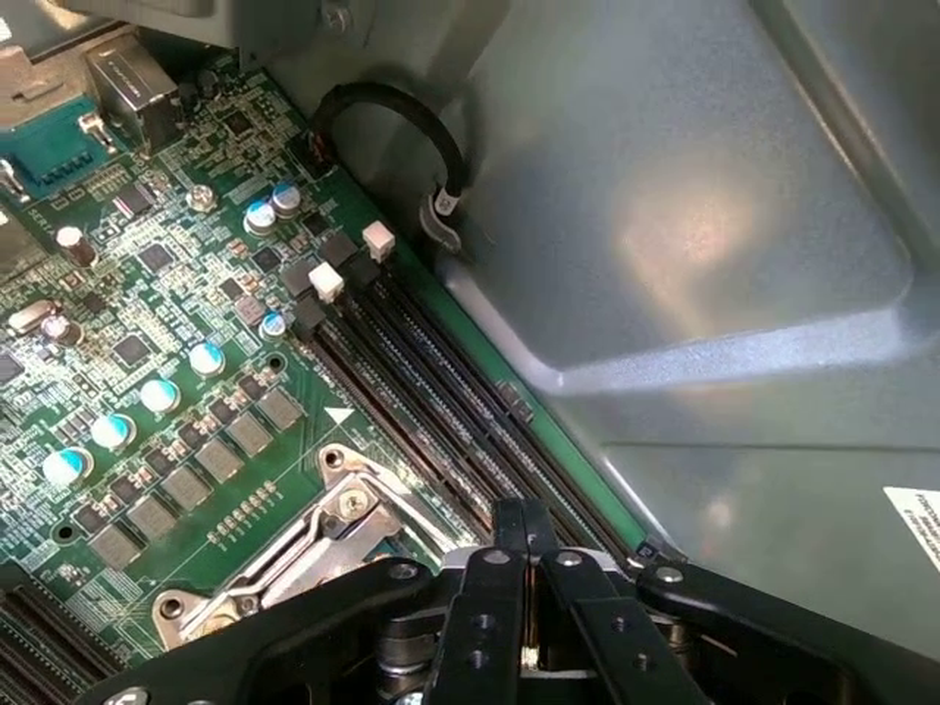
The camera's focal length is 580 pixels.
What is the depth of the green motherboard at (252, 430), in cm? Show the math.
Actual size ≈ 13.2 cm
Edge pixels: (55, 595), (433, 280)
Apparent size = √((433 − 55)² + (595 − 280)²) = 492 px
Distance from the camera = focal length × actual size ÷ apparent size = 580 × 13.2 ÷ 492 = 15.6 cm
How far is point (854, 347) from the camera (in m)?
0.099
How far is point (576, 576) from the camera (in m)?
0.101
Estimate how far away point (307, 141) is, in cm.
17.5
